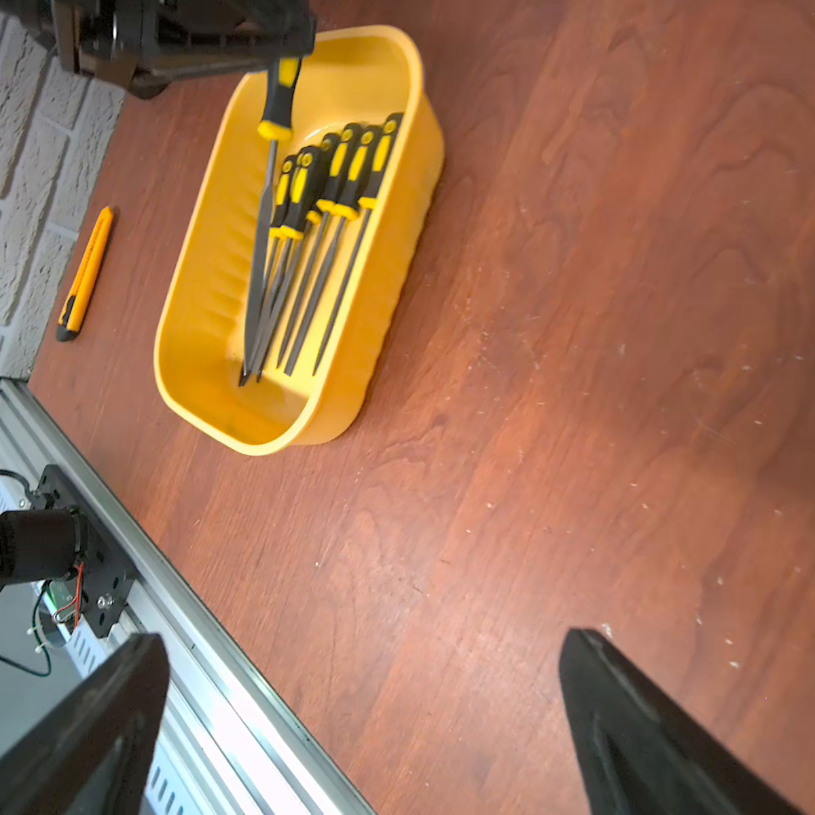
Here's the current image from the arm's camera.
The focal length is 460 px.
Report the shallow yellow plastic tub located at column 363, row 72's offset above or below the gripper's aim line in the gripper's frame.
[A] down: 13 centimeters
[B] up: 13 centimeters
Answer:
B
What distance along the pointing axis separates the jaws from the shallow yellow plastic tub?
[A] 12 centimeters
[B] 19 centimeters
[C] 30 centimeters
[D] 47 centimeters
Answer:
C
